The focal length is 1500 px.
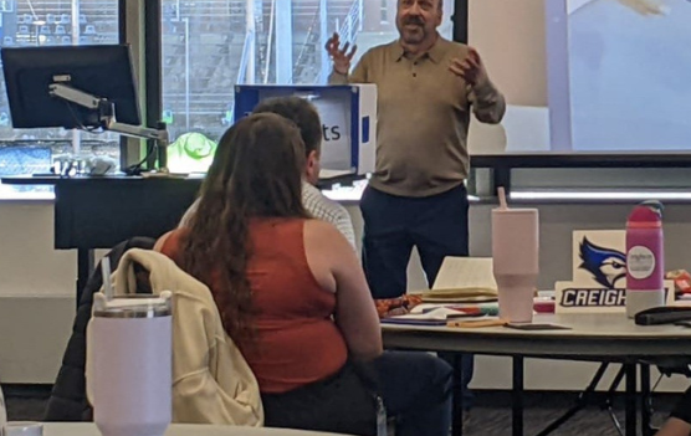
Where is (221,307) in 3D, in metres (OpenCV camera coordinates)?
(-0.25, 0.18, 3.06)

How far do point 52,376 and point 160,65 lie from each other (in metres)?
1.43

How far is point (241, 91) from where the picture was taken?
5328mm

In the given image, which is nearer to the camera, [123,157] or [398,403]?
[398,403]

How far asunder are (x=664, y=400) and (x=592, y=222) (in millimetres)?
800

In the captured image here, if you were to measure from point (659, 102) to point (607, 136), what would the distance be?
0.23 metres

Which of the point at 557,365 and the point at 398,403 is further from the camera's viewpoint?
the point at 557,365

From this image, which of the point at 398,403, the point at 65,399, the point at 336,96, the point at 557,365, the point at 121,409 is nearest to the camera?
the point at 121,409

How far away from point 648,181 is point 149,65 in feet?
7.37

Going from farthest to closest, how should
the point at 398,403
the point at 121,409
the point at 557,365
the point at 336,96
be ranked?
the point at 557,365 → the point at 336,96 → the point at 398,403 → the point at 121,409

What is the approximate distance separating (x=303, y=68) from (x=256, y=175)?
3.47 m

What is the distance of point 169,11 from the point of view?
662cm

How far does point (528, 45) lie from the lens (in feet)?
18.8

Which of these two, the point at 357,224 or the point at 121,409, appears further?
the point at 357,224

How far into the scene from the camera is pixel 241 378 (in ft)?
9.68

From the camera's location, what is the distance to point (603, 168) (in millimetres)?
5778

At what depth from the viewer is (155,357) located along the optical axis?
5.31ft

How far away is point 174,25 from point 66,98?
972 mm

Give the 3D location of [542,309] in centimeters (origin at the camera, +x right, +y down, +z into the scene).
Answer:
(46, 21, 348)

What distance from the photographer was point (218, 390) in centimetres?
283

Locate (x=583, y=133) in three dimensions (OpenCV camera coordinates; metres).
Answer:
(0.91, -0.32, 5.72)

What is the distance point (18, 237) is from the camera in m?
6.68

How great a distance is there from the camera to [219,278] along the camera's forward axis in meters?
3.06
